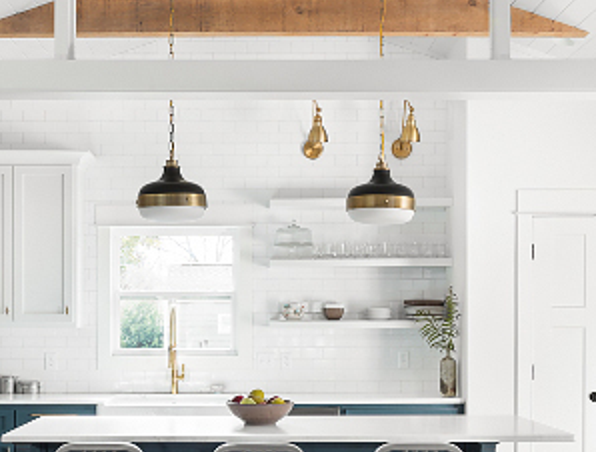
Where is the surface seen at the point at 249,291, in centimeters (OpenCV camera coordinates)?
(-36, 48, 695)

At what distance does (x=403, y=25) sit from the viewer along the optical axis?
5.29 metres

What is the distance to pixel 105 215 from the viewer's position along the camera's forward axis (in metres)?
6.90

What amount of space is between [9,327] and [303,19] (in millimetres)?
3118

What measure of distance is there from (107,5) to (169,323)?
8.15 ft

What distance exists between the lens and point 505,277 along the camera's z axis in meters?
6.13

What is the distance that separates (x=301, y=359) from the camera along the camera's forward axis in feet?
22.7

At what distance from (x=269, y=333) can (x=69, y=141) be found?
2.02 metres

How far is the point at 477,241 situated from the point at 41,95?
3.78m

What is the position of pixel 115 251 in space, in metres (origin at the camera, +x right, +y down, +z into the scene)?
(-1.34, 0.19, 6.98)

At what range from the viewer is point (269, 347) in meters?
6.92

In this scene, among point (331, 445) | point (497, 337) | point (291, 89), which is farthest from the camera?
point (497, 337)

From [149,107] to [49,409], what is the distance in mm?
2311

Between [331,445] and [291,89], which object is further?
[331,445]

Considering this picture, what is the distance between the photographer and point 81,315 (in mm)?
6830

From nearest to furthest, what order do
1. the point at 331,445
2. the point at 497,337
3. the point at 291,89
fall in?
the point at 291,89 → the point at 331,445 → the point at 497,337

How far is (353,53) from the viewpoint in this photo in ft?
22.2

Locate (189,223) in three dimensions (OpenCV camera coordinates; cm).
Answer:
(-80, -1, 697)

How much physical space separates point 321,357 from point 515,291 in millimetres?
1571

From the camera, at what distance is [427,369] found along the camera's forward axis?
6.88 m

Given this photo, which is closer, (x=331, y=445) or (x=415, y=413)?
(x=331, y=445)

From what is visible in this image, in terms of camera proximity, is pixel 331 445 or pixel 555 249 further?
pixel 555 249

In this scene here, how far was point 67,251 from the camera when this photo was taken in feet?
21.5
